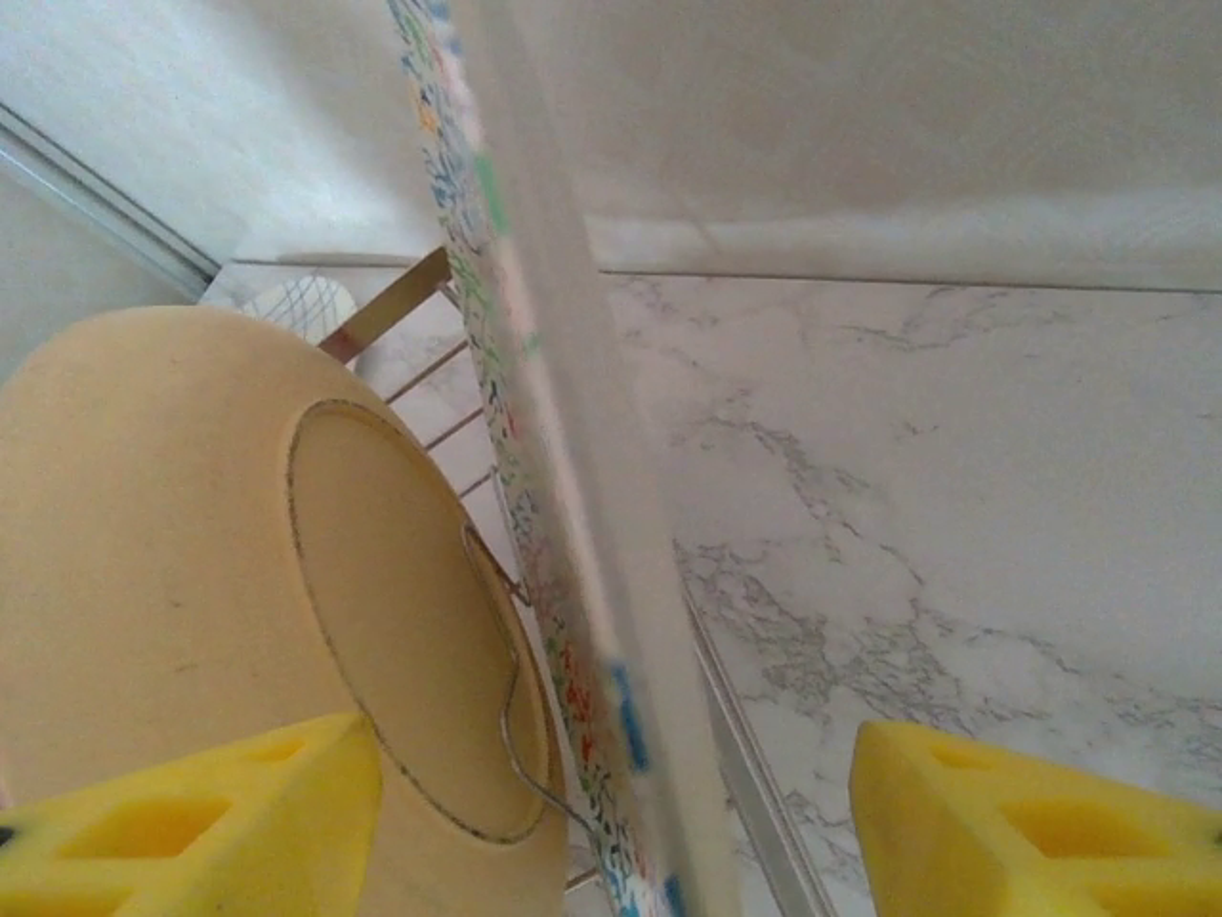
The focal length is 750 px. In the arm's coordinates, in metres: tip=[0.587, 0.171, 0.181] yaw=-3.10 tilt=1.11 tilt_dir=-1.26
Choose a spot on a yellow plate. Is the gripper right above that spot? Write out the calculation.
Yellow plate: at (174, 574)
Spot straight below the gripper: (891, 882)
Gap right in the picture ≈ -0.067 m
Gap up in the picture ≈ 0.030 m
Picture right, in the arm's axes = (cos(yaw), sin(yaw)) = (cos(-3.10), sin(-3.10)) = (-0.999, -0.042)
Picture up, in the arm's axes = (-sin(yaw), cos(yaw)) = (0.042, -0.999)
Move = gap right × picture right + gap up × picture up = -0.067 × (-0.999, -0.042) + 0.030 × (0.042, -0.999) = (0.068, -0.027) m
Goal = tip + move = (0.587, 0.171) + (0.068, -0.027) = (0.655, 0.144) m
Length of the move = √(0.068² + (-0.027)²) = 0.073 m
Lined up (within 0.02 m)? 0.073 ≥ 0.02, so no
